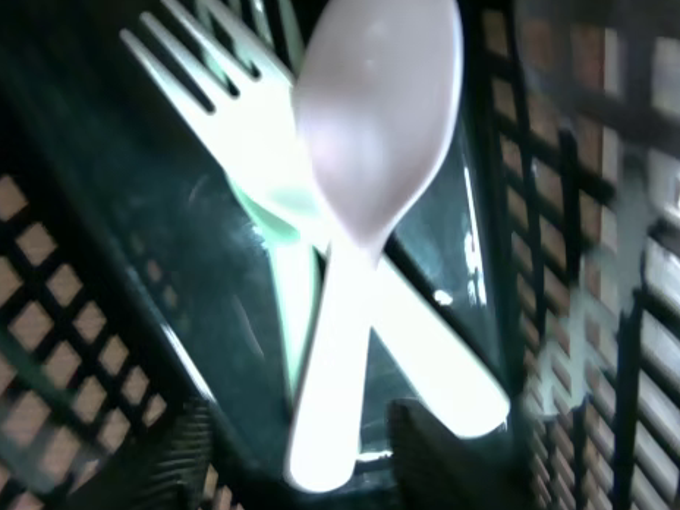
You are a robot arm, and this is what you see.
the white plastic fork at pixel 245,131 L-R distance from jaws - 1.0 cm left
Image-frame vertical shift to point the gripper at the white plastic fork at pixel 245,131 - up
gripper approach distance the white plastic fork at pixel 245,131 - 4.0 cm
